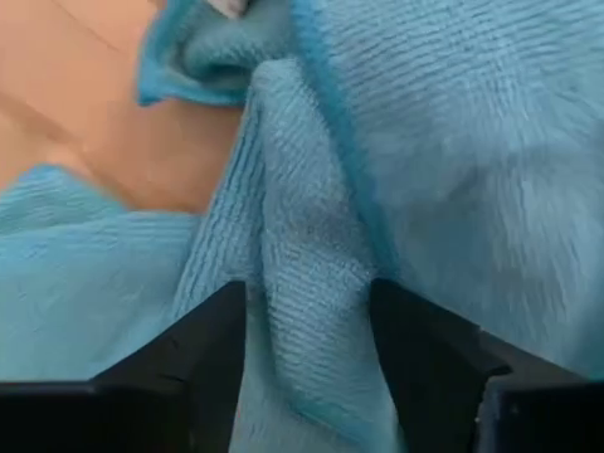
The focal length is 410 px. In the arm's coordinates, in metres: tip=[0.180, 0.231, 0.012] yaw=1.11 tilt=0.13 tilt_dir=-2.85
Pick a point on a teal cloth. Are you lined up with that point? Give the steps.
Teal cloth: at (448, 164)
Where the gripper would land: (314, 299)
Error right in the image ≈ 0.029 m
Error up in the image ≈ 0.036 m
Image right, in the arm's axes = (cos(yaw), sin(yaw)) = (cos(1.11), sin(1.11)) = (0.445, 0.896)
Image up, in the arm's axes = (-sin(yaw), cos(yaw)) = (-0.896, 0.445)
Move = error right * image right + error up * image up = 0.029 * (0.445, 0.896) + 0.036 * (-0.896, 0.445) = (-0.019, 0.042) m
Target = tip + move = (0.180, 0.231) + (-0.019, 0.042) = (0.161, 0.273) m
Distance to move = sqrt((-0.019)^2 + 0.042^2) = 0.046 m
Lined up (within 0.02 m)? 0.046 >= 0.02, so no
